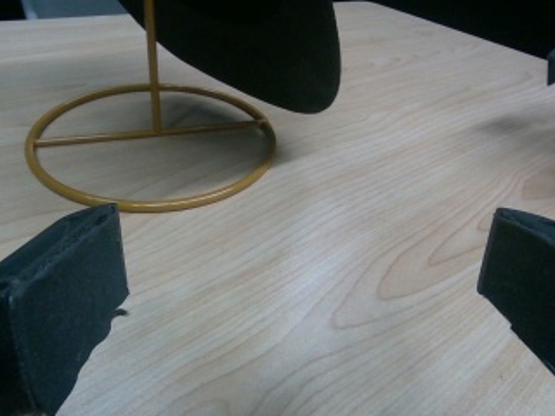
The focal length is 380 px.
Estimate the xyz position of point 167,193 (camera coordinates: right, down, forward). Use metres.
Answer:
(-0.062, -0.008, 0.209)

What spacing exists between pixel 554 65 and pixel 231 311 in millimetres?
293

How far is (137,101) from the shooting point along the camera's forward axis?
0.292 meters

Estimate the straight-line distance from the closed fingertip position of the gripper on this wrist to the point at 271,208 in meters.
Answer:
0.097

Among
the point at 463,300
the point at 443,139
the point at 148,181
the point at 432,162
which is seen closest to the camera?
the point at 463,300

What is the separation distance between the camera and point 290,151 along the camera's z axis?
260mm

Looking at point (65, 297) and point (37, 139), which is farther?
point (37, 139)

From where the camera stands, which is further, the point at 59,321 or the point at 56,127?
the point at 56,127

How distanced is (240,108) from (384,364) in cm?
22.0

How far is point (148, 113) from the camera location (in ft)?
0.915

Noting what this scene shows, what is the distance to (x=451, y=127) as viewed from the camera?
0.321m

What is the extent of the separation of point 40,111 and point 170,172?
0.403 feet

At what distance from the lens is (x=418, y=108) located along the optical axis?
1.135 feet

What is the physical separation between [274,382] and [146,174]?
0.465 feet

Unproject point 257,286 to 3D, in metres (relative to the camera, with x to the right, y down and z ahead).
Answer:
(-0.009, 0.035, 0.167)

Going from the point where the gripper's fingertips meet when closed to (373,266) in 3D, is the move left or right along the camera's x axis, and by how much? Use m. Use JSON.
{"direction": "right", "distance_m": 0.041}

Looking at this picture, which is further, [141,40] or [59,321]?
[141,40]

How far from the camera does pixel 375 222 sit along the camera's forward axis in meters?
0.212

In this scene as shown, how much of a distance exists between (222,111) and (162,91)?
0.061 m

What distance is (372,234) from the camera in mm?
203

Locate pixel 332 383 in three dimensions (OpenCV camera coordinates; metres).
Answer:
(0.020, 0.064, 0.137)

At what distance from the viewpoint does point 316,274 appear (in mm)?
177

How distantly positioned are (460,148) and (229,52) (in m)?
0.195

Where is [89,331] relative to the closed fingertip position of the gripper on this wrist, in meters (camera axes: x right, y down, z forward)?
(-0.045, 0.018, -0.039)

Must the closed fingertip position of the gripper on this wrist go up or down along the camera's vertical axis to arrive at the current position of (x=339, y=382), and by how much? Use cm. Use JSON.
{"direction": "down", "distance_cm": 5.6}

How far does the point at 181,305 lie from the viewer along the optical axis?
0.155 meters

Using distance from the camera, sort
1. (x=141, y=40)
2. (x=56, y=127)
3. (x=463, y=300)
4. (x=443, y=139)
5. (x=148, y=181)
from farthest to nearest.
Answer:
1. (x=141, y=40)
2. (x=443, y=139)
3. (x=56, y=127)
4. (x=148, y=181)
5. (x=463, y=300)
